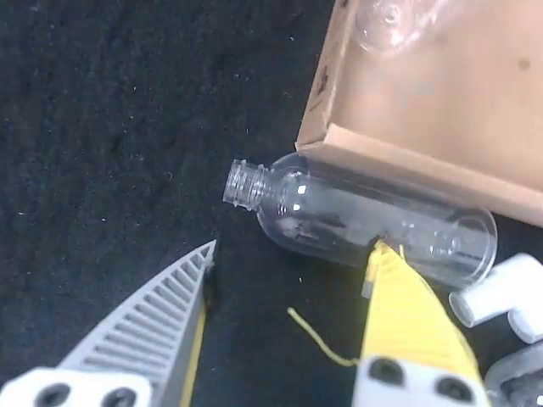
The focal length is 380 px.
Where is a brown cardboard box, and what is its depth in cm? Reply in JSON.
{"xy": [444, 114], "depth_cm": 20.1}
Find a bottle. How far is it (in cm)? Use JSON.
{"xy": [323, 211], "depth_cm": 15.7}
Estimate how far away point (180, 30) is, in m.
0.179
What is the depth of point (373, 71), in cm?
19.5
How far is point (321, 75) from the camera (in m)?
0.174
